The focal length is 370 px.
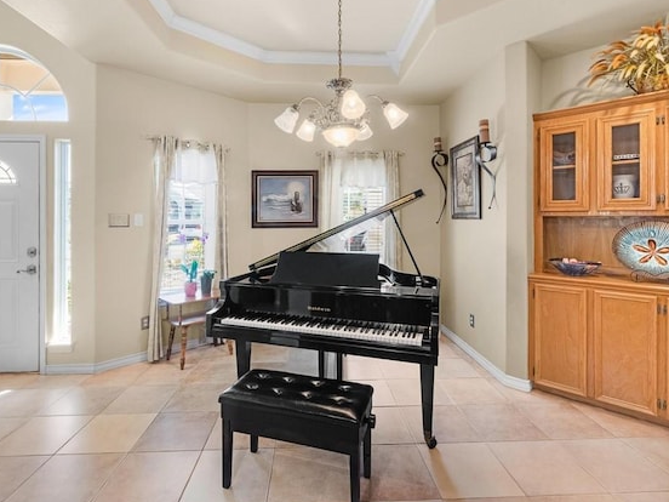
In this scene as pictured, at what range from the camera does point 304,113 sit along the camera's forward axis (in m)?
4.57

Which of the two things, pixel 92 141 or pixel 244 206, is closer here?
pixel 92 141

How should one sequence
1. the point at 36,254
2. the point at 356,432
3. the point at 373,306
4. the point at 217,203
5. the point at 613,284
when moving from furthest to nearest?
the point at 217,203
the point at 36,254
the point at 613,284
the point at 373,306
the point at 356,432

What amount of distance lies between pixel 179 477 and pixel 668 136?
3.83 metres

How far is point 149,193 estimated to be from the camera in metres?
3.76

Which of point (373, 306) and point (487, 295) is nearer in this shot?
point (373, 306)

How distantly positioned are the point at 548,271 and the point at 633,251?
616 mm

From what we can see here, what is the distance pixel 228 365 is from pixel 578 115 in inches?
149

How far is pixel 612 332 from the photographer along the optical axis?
9.09 ft

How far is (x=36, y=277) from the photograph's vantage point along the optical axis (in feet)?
10.9

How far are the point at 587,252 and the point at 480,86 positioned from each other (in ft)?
6.01

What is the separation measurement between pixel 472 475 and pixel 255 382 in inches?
52.3

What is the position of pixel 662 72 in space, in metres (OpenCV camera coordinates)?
(2.26, -1.24, 2.63)

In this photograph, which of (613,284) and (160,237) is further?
(160,237)

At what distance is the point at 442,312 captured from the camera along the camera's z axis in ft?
15.6

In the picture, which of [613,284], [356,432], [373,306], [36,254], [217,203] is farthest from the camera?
[217,203]

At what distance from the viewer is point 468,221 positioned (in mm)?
3960

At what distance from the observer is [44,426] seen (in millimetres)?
2491

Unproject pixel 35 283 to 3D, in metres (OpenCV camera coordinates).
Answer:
(-2.81, 0.30, 3.33)

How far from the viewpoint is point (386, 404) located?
2.91m

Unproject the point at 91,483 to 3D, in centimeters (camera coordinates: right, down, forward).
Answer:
(-133, 127, 196)

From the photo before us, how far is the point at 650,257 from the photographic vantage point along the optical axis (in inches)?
108

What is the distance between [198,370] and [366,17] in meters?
3.60
